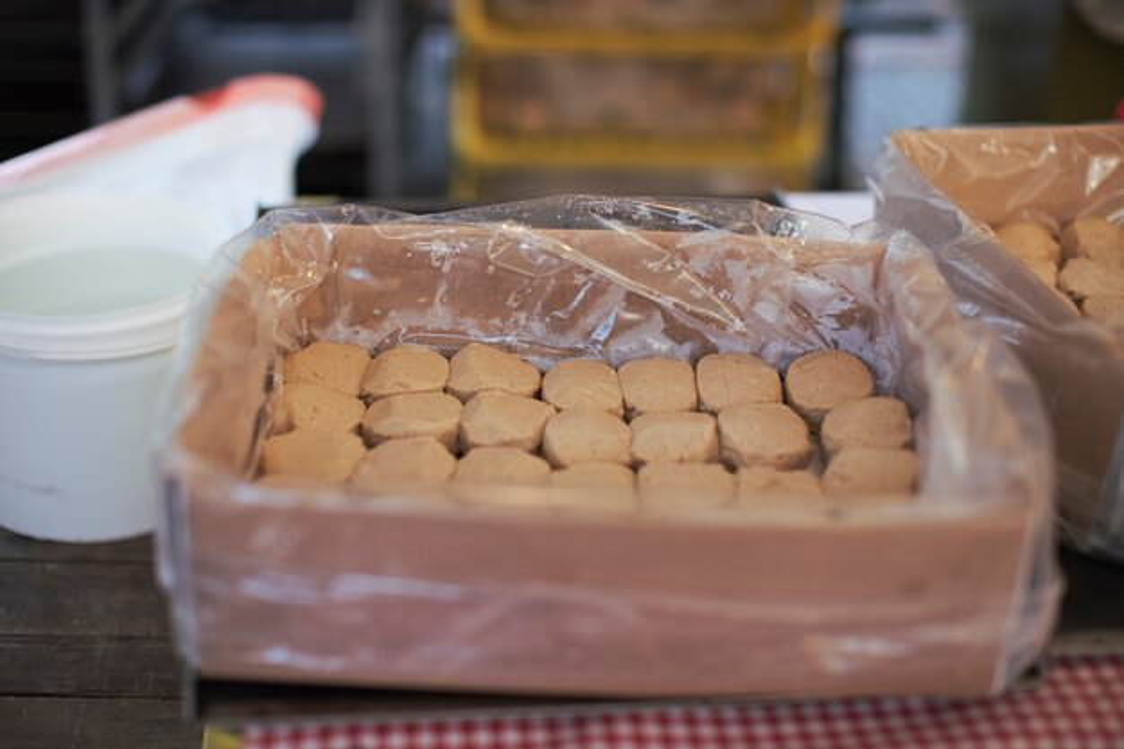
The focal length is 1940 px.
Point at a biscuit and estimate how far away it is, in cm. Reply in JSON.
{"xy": [313, 453], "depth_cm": 95.0}
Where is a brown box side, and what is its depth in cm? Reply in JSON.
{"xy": [561, 572], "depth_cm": 82.3}
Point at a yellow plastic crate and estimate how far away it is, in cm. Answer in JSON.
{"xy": [640, 108], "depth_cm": 223.8}
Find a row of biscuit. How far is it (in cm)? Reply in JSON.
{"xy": [591, 422], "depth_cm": 99.2}
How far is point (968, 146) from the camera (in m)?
1.198
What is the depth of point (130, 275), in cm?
120.4
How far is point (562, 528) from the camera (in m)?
0.815
